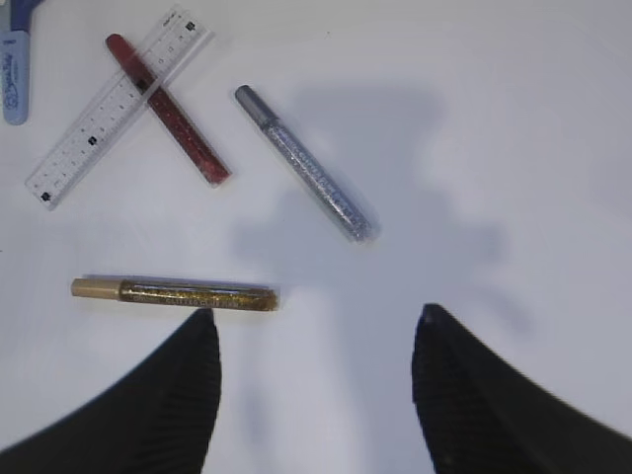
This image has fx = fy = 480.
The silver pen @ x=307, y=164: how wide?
0.015 m
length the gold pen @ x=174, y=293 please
0.130 m
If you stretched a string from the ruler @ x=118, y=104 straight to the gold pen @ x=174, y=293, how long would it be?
0.134 m
